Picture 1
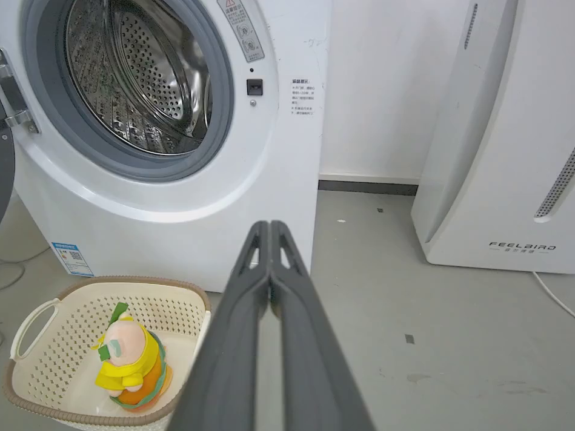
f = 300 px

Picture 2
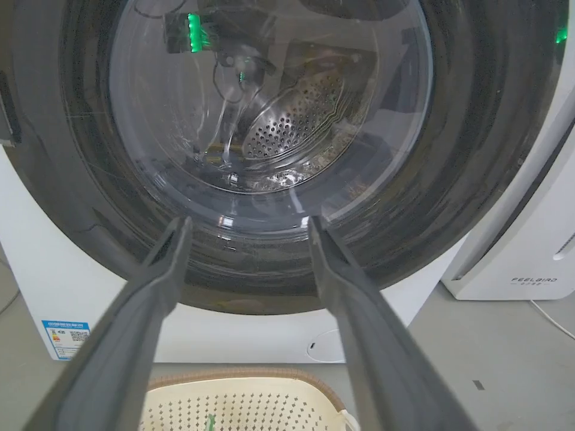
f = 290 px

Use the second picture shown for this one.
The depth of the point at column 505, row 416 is 0.590m.
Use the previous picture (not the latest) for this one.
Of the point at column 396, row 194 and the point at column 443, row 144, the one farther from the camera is the point at column 396, row 194.
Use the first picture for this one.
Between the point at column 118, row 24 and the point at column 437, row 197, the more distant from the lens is the point at column 437, row 197.
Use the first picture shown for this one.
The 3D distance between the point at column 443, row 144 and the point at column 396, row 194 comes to 0.365m.
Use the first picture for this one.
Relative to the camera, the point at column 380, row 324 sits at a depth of 0.670m.
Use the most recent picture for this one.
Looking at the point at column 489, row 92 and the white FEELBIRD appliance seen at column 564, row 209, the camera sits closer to the point at column 489, row 92.
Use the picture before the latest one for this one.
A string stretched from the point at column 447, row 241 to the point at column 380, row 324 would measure 0.263m.
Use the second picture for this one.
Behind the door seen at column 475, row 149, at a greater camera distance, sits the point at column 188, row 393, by 0.087m.
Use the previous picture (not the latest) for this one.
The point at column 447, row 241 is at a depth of 0.739m.
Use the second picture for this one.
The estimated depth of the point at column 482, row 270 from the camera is 0.757m.
